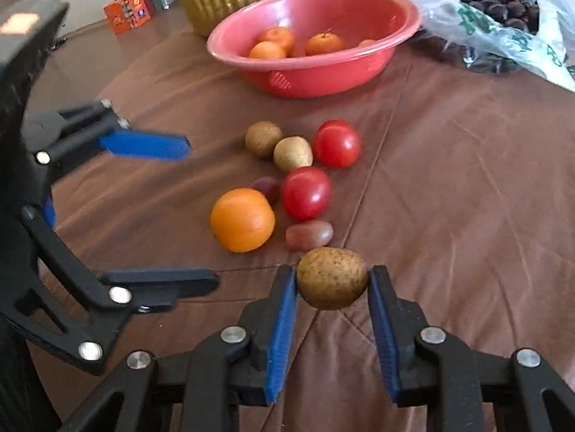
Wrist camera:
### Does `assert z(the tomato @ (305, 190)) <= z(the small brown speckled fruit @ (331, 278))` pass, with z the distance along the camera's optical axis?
no

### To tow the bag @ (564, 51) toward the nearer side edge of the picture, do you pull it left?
no

